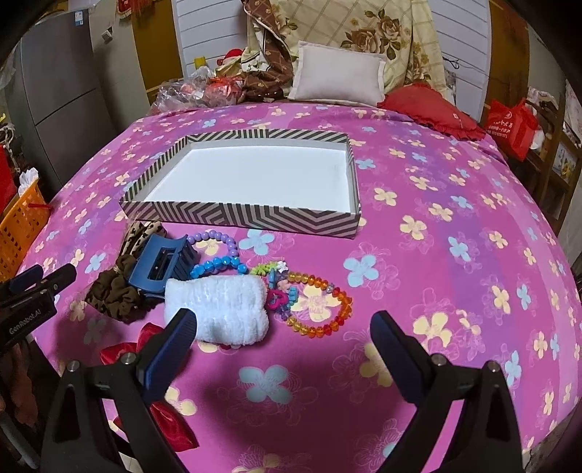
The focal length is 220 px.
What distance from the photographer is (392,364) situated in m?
0.08

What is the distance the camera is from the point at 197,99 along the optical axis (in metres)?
0.80

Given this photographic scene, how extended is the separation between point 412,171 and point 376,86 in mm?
682

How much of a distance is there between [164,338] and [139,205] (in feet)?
0.81

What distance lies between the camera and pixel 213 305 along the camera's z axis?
146mm

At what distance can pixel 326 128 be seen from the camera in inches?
18.22

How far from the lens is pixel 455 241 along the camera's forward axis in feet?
0.74

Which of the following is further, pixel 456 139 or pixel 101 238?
pixel 456 139

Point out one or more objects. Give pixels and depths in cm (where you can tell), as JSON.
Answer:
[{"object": "orange beaded bracelet", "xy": [320, 306]}, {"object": "empty striped box", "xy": [255, 215], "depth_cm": 23.5}, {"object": "floral bedspread", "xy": [437, 255], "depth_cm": 21.4}]

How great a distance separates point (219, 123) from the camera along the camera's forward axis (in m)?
0.55

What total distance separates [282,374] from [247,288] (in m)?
0.07

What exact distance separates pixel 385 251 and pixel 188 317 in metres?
0.20

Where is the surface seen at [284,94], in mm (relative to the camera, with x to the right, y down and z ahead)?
(17, -673, 801)

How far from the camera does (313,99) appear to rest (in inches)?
30.17

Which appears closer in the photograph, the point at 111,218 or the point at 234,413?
the point at 234,413

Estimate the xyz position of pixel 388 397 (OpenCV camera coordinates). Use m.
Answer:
(0.085, 0.117, 0.131)

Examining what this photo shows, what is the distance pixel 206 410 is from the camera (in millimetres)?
135
